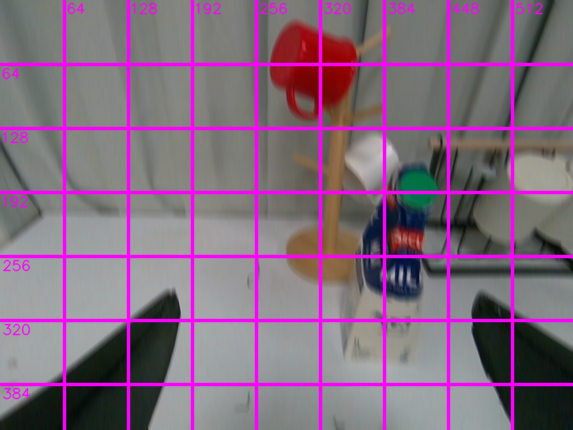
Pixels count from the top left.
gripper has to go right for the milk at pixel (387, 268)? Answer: yes
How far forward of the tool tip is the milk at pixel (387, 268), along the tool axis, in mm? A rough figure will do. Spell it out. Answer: one hundred sixty-six millimetres
